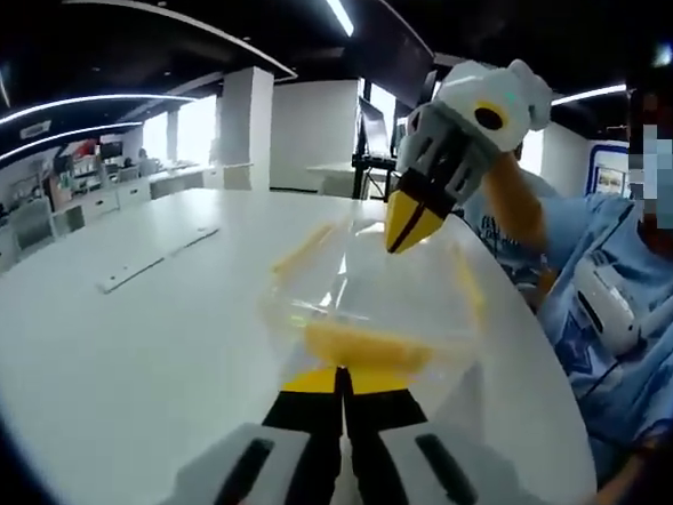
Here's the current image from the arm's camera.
the point at column 154, row 283 distance from lens: 26.2 cm.
the point at column 331, row 137 distance from lens: 432.4 cm.
depth at the point at column 287, row 151: 459.5 cm.
camera range gap the point at column 285, row 250 over the point at column 183, row 343: 21.0 cm.
depth to the point at column 206, row 133: 417.8 cm.
